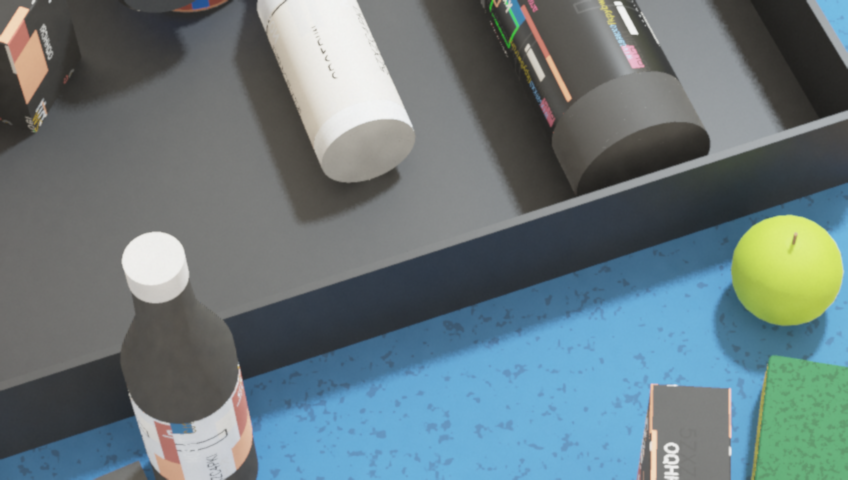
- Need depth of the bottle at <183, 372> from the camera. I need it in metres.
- roughly 1.03 meters
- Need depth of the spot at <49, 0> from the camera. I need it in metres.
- roughly 1.26 meters
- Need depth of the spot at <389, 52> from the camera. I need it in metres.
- roughly 1.33 meters
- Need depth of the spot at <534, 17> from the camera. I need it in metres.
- roughly 1.25 meters
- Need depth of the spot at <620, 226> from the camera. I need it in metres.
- roughly 1.21 meters
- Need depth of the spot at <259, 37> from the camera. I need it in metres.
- roughly 1.34 meters
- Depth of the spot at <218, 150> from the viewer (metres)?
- roughly 1.29 meters
